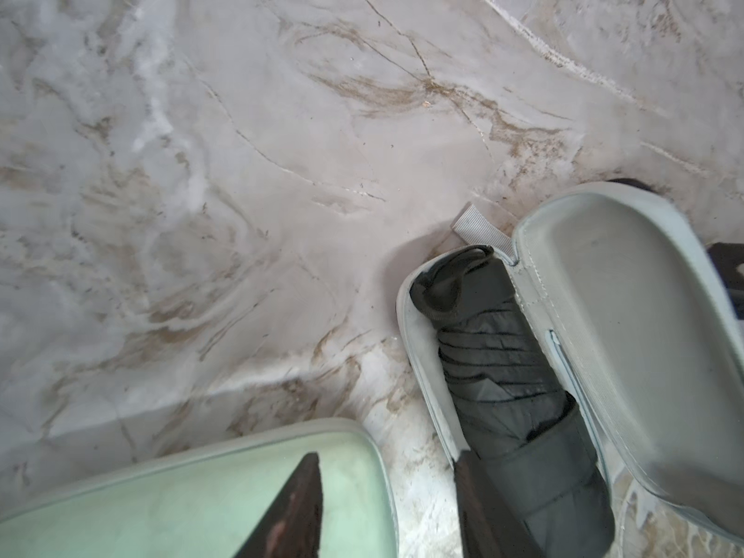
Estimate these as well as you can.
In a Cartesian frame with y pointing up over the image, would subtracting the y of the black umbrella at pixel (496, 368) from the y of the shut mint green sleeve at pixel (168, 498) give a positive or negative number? Negative
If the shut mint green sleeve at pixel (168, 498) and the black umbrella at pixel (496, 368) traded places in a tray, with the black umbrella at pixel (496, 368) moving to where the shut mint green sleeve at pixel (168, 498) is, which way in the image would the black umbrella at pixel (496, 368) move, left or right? Left
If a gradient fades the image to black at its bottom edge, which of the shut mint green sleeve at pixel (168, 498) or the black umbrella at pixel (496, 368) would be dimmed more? The shut mint green sleeve
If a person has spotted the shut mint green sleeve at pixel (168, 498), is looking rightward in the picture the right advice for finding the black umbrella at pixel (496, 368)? Yes
